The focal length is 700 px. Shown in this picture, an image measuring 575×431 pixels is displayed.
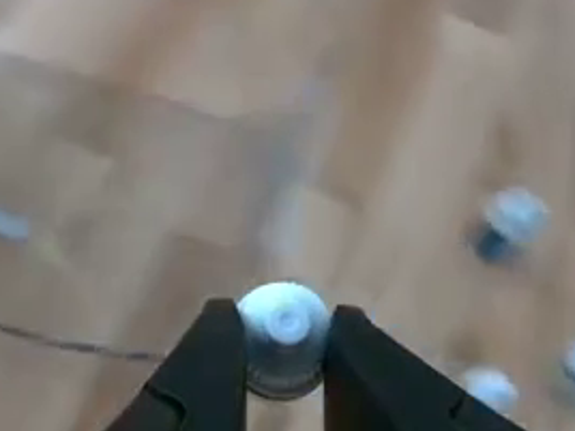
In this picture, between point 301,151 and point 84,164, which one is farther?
point 301,151

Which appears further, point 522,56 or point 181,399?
point 522,56

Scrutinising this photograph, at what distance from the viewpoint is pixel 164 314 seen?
31.4cm

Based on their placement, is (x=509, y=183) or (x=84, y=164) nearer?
(x=84, y=164)

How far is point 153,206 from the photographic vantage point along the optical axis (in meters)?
0.336

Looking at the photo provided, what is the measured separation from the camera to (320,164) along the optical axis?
1.187 feet

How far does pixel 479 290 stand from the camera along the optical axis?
343 mm

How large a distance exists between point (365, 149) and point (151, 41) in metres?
0.131

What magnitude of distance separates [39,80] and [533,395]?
0.289 m

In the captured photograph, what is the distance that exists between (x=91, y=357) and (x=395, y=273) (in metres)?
0.148

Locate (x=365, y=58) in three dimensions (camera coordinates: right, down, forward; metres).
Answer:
(0.043, -0.088, 0.396)

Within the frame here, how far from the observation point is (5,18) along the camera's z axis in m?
0.372

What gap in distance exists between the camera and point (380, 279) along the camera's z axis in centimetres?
33.9

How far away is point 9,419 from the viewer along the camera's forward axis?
0.283m

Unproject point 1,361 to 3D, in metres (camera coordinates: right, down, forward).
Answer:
(-0.125, 0.063, 0.293)

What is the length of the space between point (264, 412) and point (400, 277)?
0.093 meters

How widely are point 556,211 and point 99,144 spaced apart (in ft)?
0.781

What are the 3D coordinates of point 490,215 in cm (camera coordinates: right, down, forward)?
(9.4, 0.0, 33.2)

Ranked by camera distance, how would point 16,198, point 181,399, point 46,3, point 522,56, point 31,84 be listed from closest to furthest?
1. point 181,399
2. point 16,198
3. point 31,84
4. point 46,3
5. point 522,56

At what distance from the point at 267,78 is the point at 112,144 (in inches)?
3.64

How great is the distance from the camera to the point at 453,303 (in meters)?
0.339

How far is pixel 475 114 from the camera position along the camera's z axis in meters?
0.390

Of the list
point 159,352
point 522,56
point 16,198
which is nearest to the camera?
point 159,352
